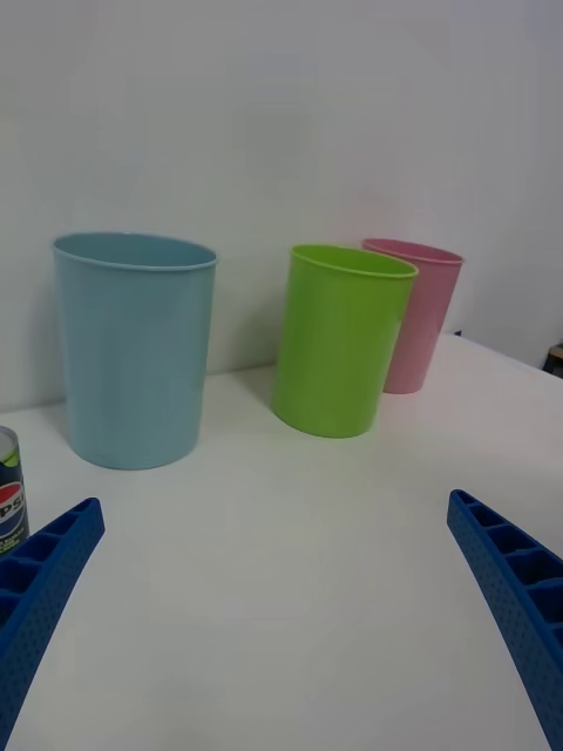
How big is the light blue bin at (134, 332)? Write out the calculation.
True size ≈ 26.2 cm
Edge pixels: (127, 469), (136, 235)
Size in the image = √((136 − 127)² + (469 − 235)²) = 234 px
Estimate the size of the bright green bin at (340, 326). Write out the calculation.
True size ≈ 26.1 cm
Edge pixels: (329, 437), (356, 248)
Size in the image = √((356 − 329)² + (437 − 248)²) = 191 px
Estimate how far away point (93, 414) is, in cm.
46.8
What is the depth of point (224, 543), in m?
0.412
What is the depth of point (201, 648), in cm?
31.6
